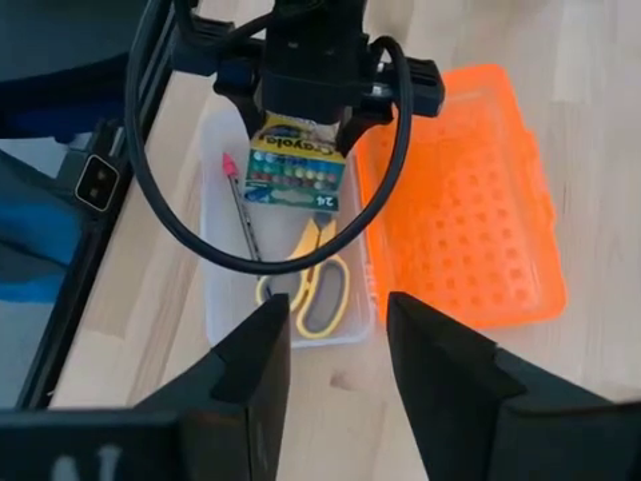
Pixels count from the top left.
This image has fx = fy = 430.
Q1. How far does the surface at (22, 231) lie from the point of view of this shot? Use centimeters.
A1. 82.2

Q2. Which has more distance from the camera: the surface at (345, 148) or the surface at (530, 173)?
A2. surface at (530, 173)

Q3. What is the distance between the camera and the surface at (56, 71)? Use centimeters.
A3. 70.1

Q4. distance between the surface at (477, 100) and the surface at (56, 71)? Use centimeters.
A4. 67.0

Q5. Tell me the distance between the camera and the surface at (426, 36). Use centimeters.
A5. 44.1

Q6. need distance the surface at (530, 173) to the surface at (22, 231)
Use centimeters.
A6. 88.4

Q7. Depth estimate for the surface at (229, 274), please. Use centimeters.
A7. 38.6

